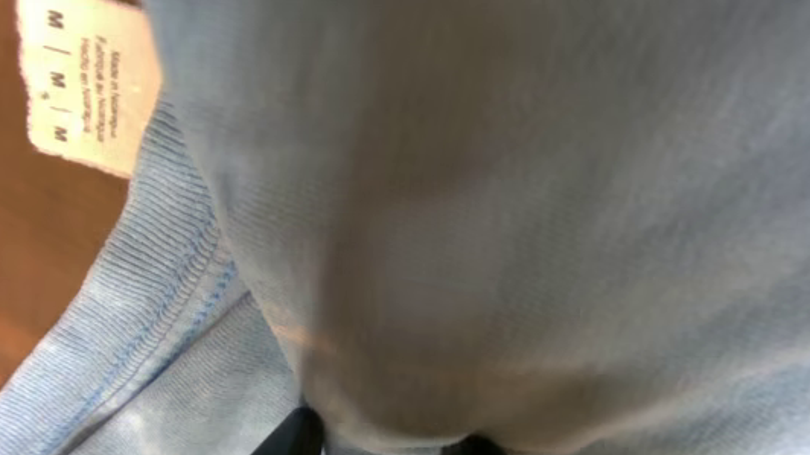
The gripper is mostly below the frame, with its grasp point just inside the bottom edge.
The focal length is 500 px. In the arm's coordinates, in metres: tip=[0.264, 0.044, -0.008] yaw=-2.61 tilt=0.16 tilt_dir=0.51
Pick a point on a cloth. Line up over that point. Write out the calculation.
Cloth: at (529, 180)
Where the gripper would land: (381, 434)
Error right in the image ≈ 0.022 m
Error up in the image ≈ 0.051 m
Image right, in the arm's axes = (cos(yaw), sin(yaw)) = (cos(-2.61), sin(-2.61)) = (-0.862, -0.507)
Image up, in the arm's axes = (-sin(yaw), cos(yaw)) = (0.507, -0.862)
Move = error right × image right + error up × image up = 0.022 × (-0.862, -0.507) + 0.051 × (0.507, -0.862) = (0.007, -0.055) m
New position = tip + move = (0.264, 0.044) + (0.007, -0.055) = (0.271, -0.011) m
Distance to move = √(0.007² + (-0.055)²) = 0.055 m
Lined up already (within 0.02 m)? 0.055 ≥ 0.02, so no
